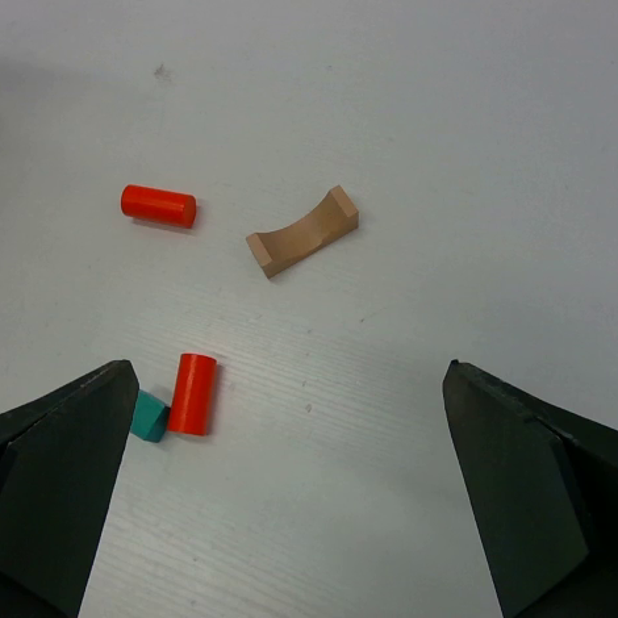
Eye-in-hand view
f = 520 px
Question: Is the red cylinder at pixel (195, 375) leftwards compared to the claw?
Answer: yes

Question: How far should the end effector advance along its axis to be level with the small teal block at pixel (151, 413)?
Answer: about 7.4 centimetres

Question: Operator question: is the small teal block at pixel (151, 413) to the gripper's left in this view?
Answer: yes

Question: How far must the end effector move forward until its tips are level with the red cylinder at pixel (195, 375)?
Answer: about 9.6 centimetres

